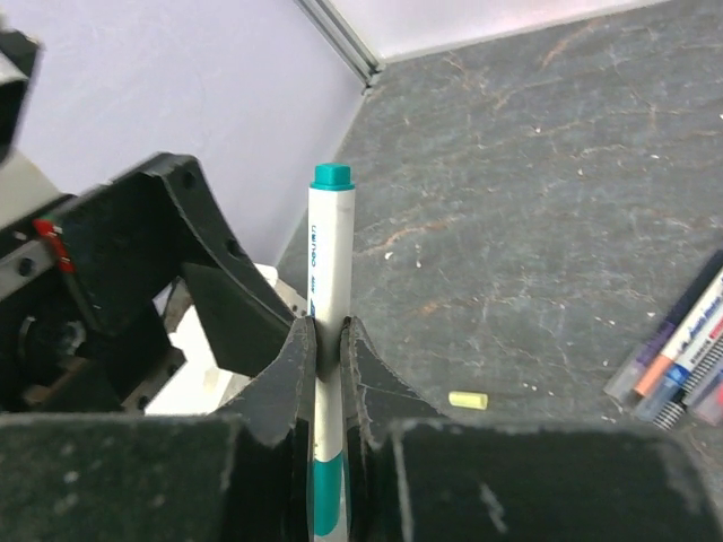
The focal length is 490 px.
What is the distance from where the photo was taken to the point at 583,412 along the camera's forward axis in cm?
36.4

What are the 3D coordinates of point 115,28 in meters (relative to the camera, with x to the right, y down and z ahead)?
(-0.293, -0.289, 0.563)

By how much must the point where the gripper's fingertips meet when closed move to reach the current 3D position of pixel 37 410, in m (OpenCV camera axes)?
(-0.095, 0.028, 0.002)

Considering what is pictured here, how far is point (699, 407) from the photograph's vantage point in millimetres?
310

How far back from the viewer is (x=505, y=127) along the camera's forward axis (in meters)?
0.546

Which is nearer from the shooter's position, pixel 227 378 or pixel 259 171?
pixel 227 378

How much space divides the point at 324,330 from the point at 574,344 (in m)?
0.313

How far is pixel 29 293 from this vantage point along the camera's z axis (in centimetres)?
15.3

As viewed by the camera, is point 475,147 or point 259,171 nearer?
point 475,147

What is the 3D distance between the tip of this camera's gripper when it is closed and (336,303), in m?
0.014

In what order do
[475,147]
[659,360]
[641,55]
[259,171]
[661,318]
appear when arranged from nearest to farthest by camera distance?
[659,360] → [661,318] → [641,55] → [475,147] → [259,171]

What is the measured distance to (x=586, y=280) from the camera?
0.409 metres

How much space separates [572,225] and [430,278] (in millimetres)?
142

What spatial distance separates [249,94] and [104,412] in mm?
615

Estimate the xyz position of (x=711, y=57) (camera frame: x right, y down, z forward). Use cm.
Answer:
(30.2, -18.6, 43.7)

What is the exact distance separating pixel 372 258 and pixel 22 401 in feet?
1.470

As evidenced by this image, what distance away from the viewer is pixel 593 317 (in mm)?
391

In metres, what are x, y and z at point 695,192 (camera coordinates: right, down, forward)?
(0.258, -0.061, 0.390)

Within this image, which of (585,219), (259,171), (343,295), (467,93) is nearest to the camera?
(343,295)

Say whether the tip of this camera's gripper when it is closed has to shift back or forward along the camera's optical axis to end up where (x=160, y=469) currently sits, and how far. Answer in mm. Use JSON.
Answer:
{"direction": "back", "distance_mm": 118}

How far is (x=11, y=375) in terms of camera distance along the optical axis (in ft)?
0.486

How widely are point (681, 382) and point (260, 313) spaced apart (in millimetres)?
289

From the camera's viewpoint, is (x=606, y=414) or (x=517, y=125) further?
(x=517, y=125)

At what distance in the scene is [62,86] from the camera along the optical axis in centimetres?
53.4

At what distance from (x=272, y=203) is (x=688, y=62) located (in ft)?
1.764

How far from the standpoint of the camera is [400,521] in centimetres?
3.1

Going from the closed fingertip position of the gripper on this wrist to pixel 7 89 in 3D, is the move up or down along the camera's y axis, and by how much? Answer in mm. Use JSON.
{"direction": "up", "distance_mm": 65}
